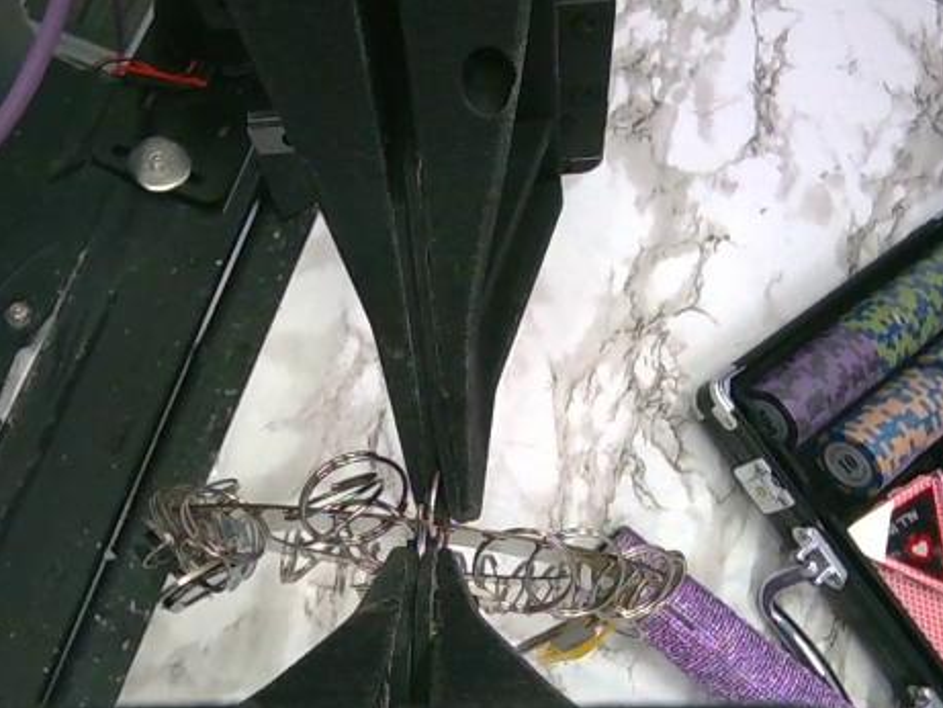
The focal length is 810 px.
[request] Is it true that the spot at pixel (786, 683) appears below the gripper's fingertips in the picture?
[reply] Yes.
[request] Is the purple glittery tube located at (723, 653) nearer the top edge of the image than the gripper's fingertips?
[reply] No.
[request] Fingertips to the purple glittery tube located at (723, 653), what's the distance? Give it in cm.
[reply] 26 cm, roughly.
